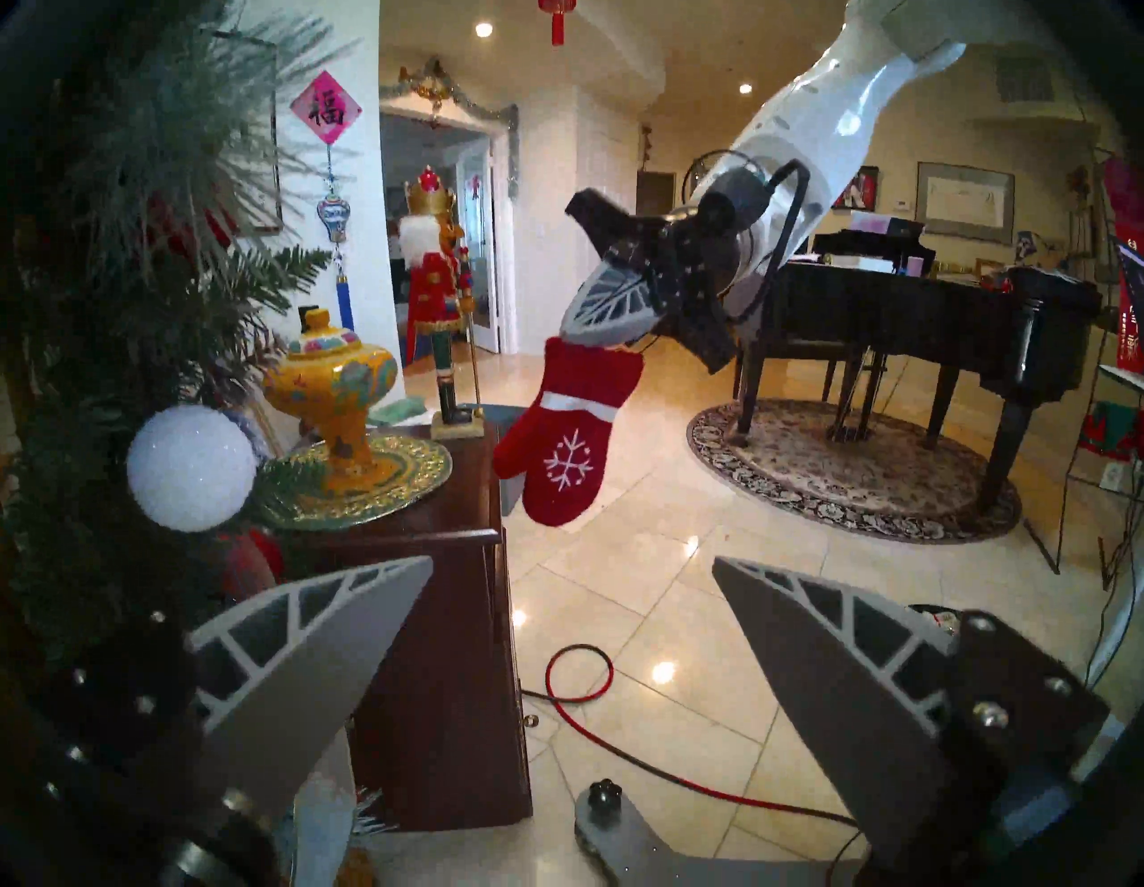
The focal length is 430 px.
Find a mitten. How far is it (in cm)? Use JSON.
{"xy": [561, 456], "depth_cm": 26.9}
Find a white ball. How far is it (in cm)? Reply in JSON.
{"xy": [191, 466], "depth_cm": 19.1}
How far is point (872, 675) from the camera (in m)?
0.058
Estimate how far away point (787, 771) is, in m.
0.794
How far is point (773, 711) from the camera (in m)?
0.930
